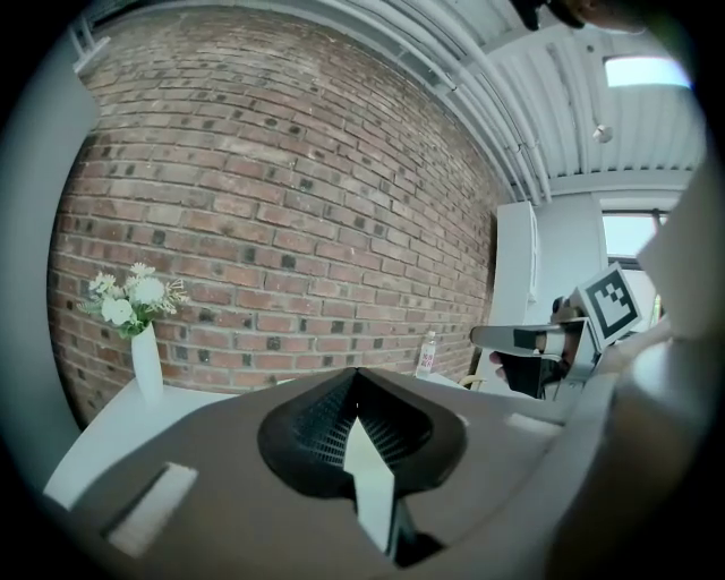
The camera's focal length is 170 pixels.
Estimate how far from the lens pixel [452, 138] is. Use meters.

That's 0.832 m.

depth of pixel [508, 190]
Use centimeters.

Somewhere near 145.2 cm.

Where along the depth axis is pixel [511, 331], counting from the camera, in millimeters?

Roughly 137 mm from the viewpoint.

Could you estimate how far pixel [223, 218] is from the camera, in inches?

Roughly 14.0 in.

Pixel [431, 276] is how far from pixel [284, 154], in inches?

Around 29.1 in, point to point.

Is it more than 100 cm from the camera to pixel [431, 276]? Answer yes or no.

no

